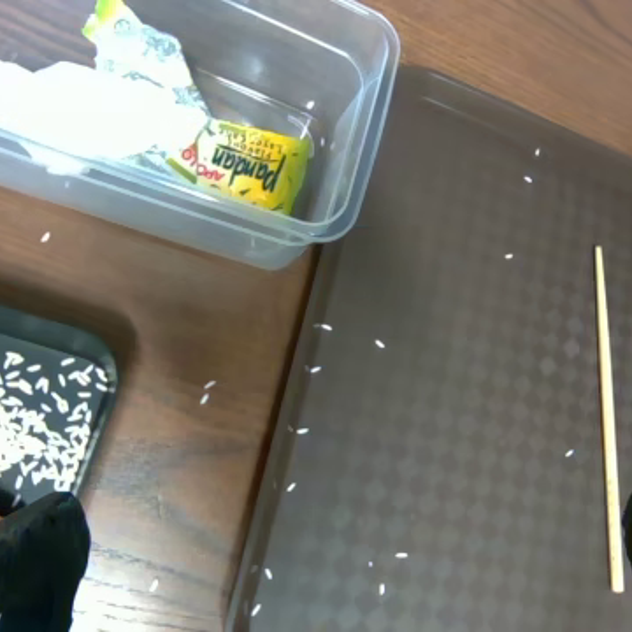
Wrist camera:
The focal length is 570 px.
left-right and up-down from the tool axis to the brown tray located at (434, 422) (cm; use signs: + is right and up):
+4.8, -14.6
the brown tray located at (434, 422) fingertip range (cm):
27.2
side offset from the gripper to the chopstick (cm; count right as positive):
+17.9
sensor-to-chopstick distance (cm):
42.9
